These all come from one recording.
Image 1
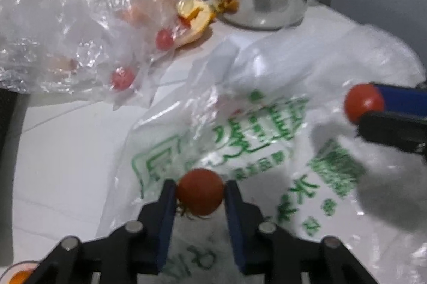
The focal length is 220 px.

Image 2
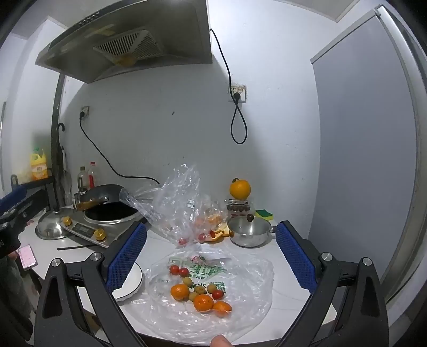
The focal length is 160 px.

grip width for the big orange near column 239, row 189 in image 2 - 96 millimetres.
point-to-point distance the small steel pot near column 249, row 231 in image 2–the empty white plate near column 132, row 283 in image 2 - 421 millimetres.
